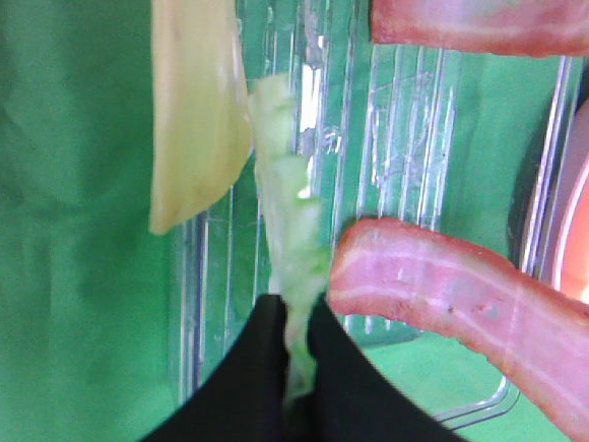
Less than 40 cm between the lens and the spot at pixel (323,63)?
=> Yes.
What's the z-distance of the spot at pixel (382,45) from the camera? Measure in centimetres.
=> 19.0 cm.
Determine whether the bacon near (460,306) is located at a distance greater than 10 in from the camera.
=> No.
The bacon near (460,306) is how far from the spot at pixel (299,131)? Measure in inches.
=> 3.9 in.
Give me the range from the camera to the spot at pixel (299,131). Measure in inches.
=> 7.3 in.
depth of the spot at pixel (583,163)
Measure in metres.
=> 0.216 m.
